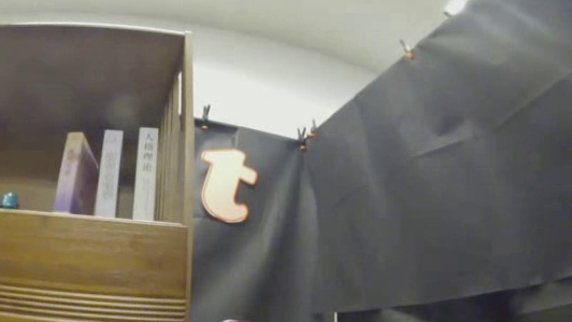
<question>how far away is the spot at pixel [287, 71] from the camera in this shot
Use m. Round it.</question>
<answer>2.07 metres.</answer>
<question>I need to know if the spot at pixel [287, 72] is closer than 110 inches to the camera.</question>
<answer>Yes.</answer>
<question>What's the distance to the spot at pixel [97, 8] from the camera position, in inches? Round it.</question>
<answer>70 inches.</answer>
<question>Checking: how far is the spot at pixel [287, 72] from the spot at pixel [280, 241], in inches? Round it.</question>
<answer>53 inches.</answer>
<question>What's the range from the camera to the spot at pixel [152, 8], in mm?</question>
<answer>1910 millimetres.</answer>
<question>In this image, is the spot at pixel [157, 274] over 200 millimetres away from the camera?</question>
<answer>Yes.</answer>
